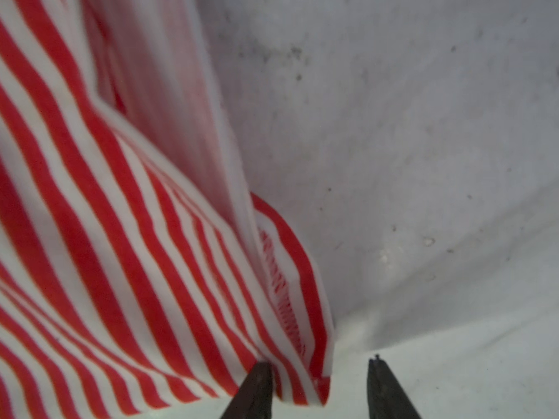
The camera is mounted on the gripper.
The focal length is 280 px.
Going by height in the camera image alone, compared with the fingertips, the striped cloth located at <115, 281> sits higher.
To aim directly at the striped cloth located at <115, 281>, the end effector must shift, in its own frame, up.
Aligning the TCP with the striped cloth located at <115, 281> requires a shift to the left.
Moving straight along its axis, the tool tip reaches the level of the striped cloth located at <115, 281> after 6 mm.
